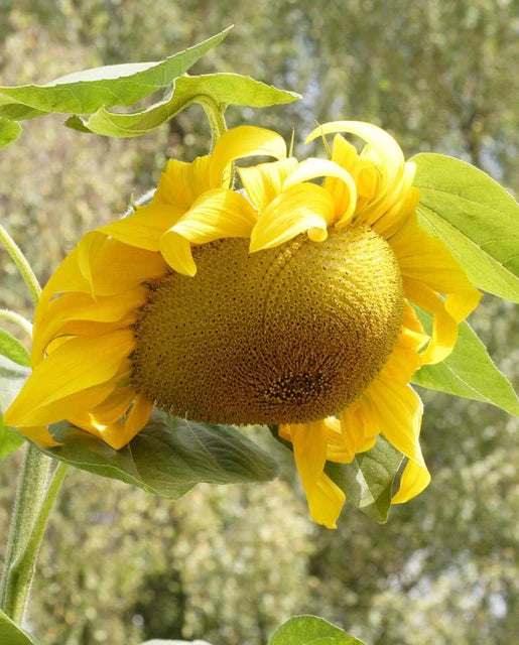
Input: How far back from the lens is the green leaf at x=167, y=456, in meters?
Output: 1.047 metres
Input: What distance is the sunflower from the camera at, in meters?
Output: 0.980 metres
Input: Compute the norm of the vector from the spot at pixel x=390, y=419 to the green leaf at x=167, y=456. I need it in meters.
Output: 0.145 metres
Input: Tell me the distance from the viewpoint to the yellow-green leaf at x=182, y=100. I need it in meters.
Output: 0.977 metres
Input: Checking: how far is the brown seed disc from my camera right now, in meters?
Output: 0.981 metres
